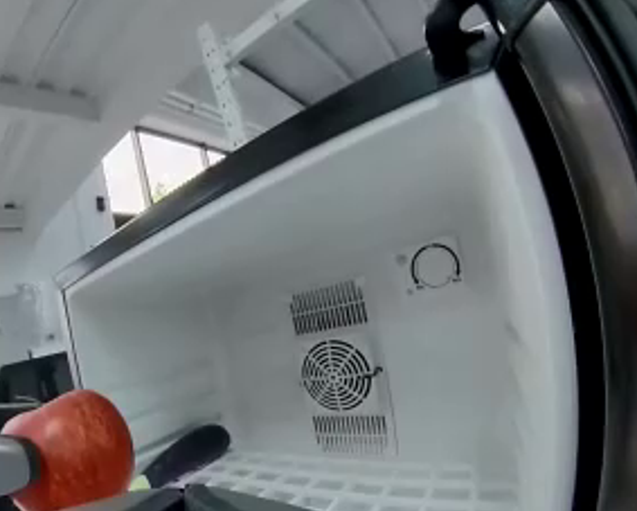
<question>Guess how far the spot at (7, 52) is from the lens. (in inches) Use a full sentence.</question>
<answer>The distance from the camera to the spot at (7, 52) is 50.2 in.</answer>
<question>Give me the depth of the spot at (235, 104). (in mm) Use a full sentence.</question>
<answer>Measured from the camera, the spot at (235, 104) is 848 mm away.</answer>
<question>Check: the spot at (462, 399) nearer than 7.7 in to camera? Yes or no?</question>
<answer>No.</answer>
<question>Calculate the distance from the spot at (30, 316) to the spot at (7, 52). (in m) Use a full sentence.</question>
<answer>The spot at (7, 52) lies at a distance from the spot at (30, 316) of about 2.304 m.</answer>
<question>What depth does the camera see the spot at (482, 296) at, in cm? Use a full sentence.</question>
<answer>The estimated depth of the spot at (482, 296) from the camera is 31.8 cm.</answer>
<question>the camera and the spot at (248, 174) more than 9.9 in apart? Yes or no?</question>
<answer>No.</answer>
